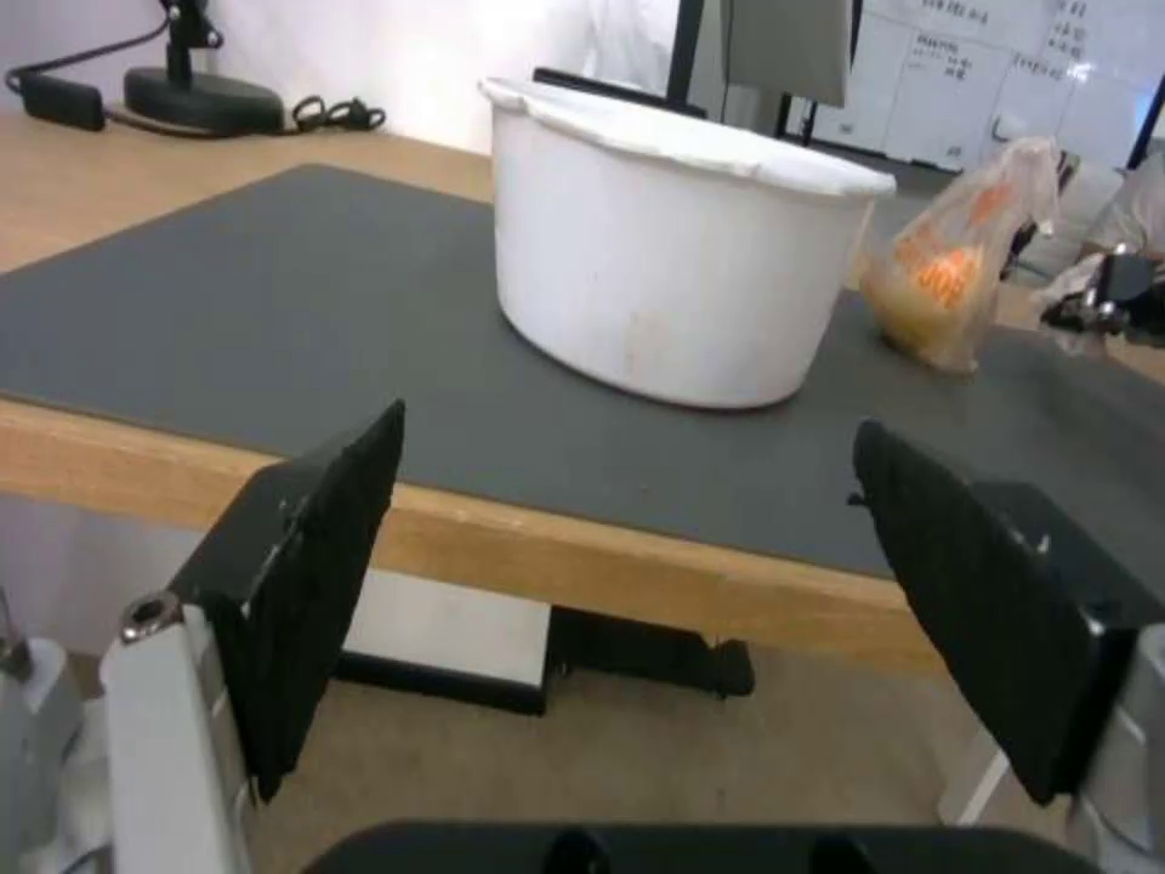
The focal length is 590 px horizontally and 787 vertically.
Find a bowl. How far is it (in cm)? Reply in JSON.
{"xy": [672, 260], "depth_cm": 26.8}
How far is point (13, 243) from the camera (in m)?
0.296
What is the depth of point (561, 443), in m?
0.251
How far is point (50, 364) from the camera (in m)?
0.218
